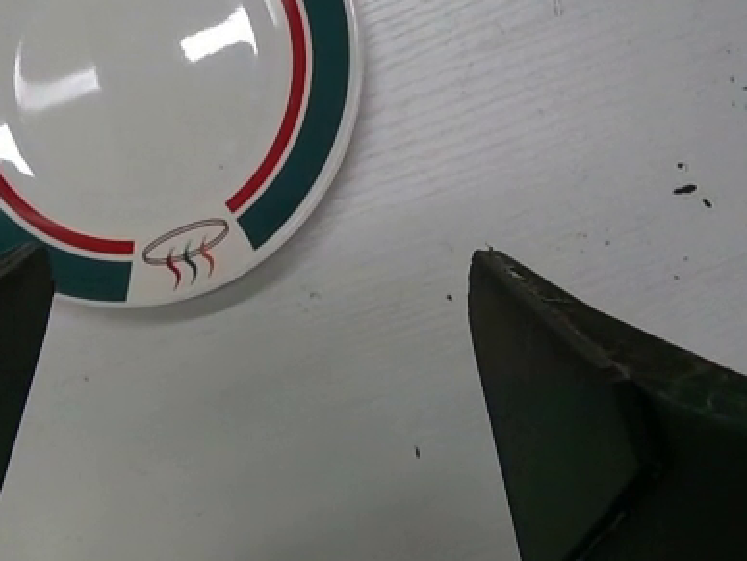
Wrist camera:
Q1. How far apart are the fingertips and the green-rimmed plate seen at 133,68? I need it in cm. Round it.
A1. 17 centimetres

